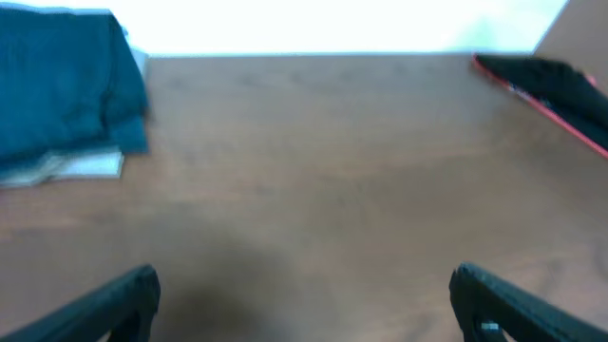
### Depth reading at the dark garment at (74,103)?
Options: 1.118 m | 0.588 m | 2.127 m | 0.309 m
0.309 m

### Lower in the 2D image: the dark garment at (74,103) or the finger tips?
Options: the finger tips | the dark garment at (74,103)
the finger tips

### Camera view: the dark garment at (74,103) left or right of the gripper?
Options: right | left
left

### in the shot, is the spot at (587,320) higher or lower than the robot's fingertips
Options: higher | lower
lower

